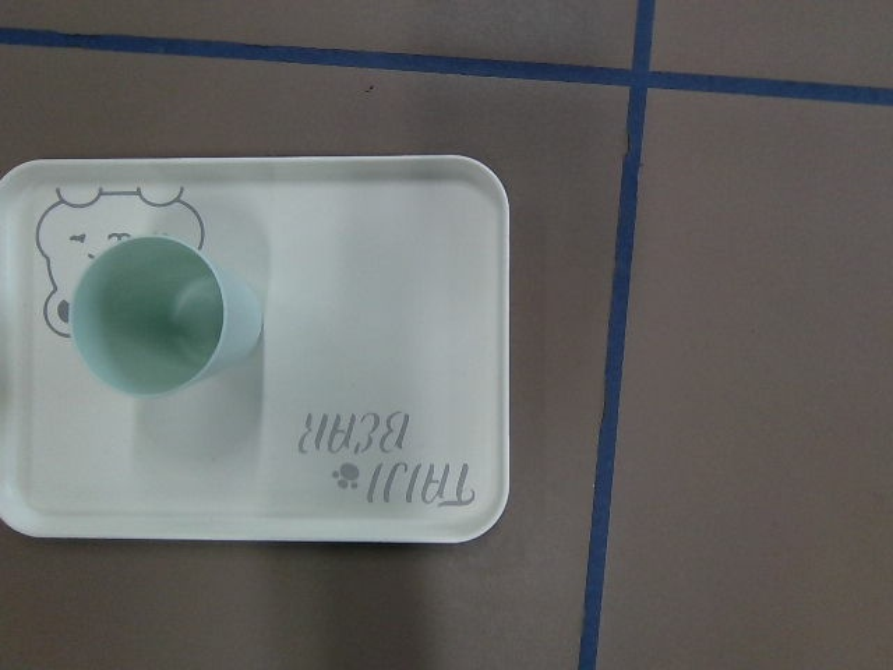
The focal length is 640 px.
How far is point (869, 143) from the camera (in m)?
0.376
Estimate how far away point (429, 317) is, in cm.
38.2
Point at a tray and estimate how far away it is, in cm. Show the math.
Location: (357, 429)
Endpoints: (254, 159), (254, 539)
Span in the image = 539 − 159 = 380 px
Physical span ≈ 22.5 cm
Depth = focal length × physical span / span in the image = 640 × 22.5 / 380 = 37.9 cm
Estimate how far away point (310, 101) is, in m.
0.387
